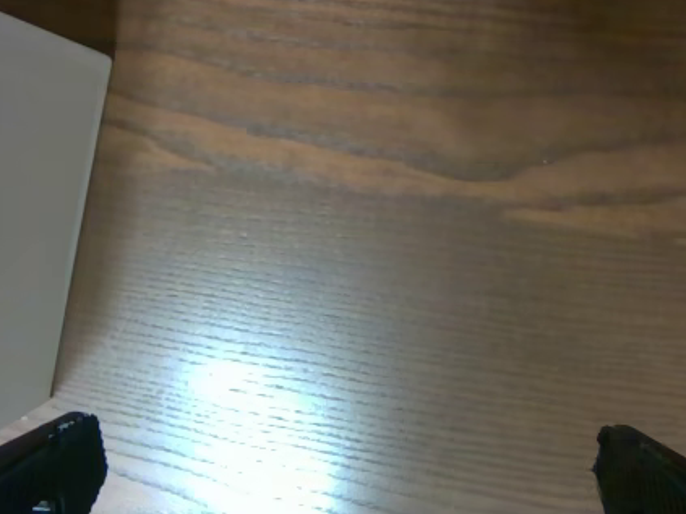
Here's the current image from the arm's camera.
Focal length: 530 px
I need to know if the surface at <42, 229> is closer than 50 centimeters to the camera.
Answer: Yep.
